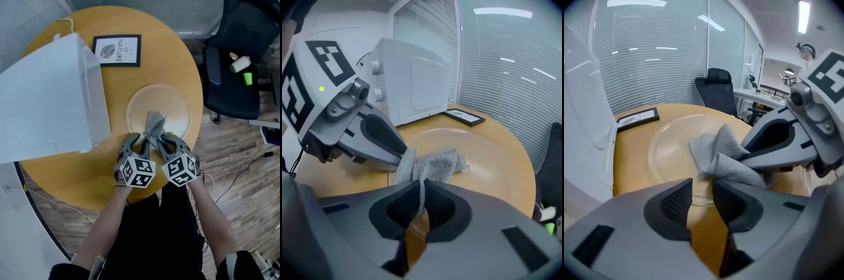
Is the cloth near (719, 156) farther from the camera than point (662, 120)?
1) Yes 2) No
2
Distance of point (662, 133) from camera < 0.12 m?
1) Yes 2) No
2
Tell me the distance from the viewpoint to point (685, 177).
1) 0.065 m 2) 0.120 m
2
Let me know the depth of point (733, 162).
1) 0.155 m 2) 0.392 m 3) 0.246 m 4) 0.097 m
4
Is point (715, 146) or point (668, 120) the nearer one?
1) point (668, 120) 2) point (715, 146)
2
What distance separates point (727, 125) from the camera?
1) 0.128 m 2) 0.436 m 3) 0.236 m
1
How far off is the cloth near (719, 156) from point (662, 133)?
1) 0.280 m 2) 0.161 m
2
